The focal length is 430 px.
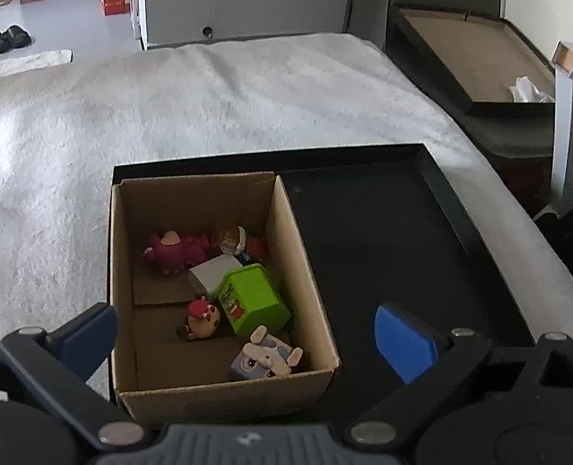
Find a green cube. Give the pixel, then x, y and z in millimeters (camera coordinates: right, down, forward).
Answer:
[252, 300], at (-27, 56, 350)

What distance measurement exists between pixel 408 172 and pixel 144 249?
363mm

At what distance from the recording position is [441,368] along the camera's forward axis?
8.2 cm

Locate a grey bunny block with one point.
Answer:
[267,357]

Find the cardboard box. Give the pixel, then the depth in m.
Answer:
(221,389), 0.260 m

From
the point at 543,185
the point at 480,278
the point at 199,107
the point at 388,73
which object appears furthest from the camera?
the point at 543,185

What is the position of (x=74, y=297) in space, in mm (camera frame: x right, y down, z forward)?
(-207, 67, 386)

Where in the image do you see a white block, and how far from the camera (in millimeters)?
(212, 274), 392 millimeters

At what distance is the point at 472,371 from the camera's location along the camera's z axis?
80mm

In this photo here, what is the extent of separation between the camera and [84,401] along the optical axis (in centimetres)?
6.6

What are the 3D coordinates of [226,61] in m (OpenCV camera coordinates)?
(-0.108, -0.319, 0.753)

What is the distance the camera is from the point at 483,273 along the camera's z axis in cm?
46.2

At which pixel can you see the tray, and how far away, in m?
(443,190), 0.529 m

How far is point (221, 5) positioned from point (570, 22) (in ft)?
4.369

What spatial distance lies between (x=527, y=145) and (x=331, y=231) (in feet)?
1.607

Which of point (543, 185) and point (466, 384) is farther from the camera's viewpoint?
point (543, 185)

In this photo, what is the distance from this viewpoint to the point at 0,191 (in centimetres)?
47.2

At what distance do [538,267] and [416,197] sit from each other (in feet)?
0.628

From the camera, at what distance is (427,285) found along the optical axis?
45.6 centimetres

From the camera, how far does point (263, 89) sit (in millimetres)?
695

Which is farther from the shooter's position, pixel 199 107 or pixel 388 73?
pixel 388 73

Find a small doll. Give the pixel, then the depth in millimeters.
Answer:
(232, 239), 410 millimeters

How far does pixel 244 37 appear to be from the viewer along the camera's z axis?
1.738 meters
